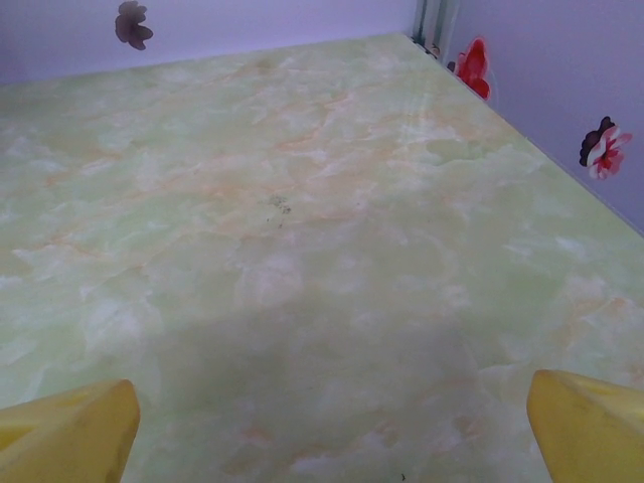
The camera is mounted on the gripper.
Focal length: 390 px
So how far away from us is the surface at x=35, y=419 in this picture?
around 7.2 centimetres
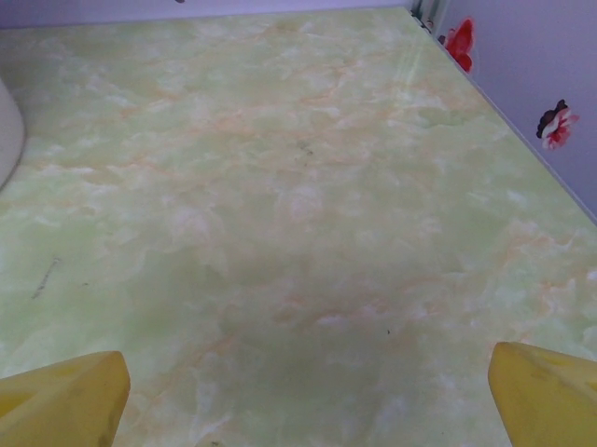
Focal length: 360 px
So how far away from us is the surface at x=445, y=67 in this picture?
around 36.9 centimetres
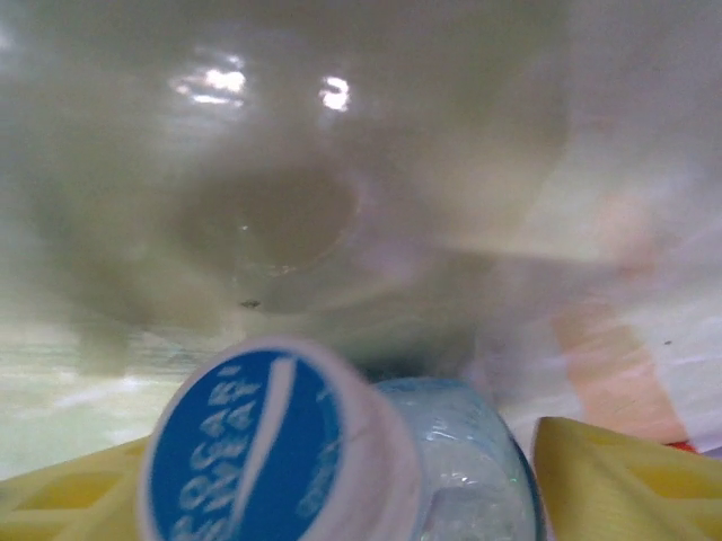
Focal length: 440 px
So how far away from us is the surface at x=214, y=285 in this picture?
around 6.9 centimetres
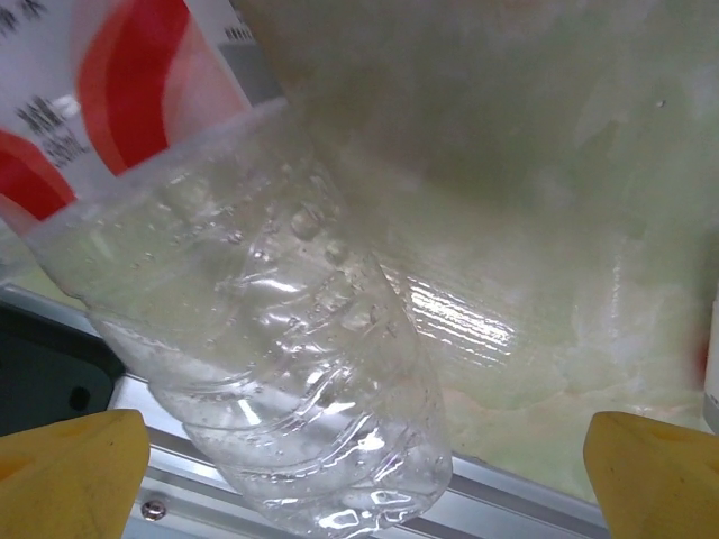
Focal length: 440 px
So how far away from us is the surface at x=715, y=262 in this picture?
around 15.4 centimetres
